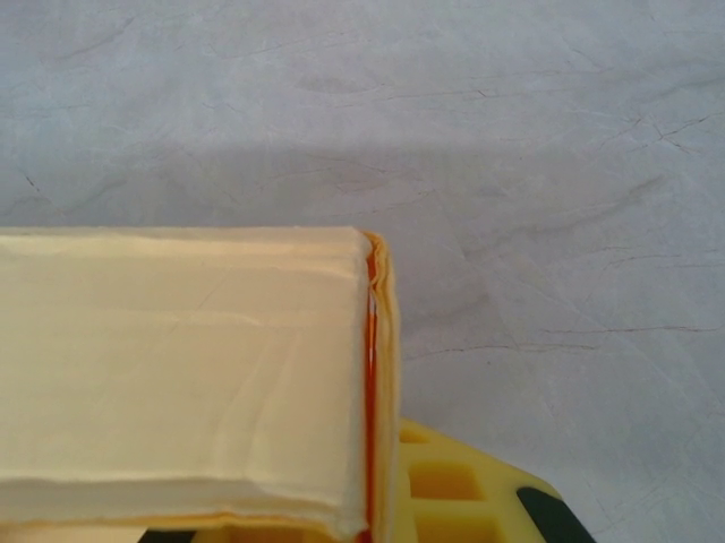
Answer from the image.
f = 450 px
Tell me how far into the scene pixel column 658, row 213 sits, measured from the camera. Answer in millimetres. A rough figure will do. Leave out the unit. -> 193
distance from pixel column 556, row 465 to pixel column 423, row 250? Answer in millimetres. A rough figure will do. Leave out the unit. -> 103
What's the distance from my viewpoint to pixel column 556, row 465? Answer in millimetres. A rough figure will do. Leave out the unit. -> 165
Of the two, pixel column 611, row 77 and pixel column 698, row 339, which one is farther back? -> pixel column 611, row 77
What's the distance between pixel column 658, row 213 and pixel column 573, row 138? Answer in millimetres. A rough figure will do. Leave out the unit. -> 52
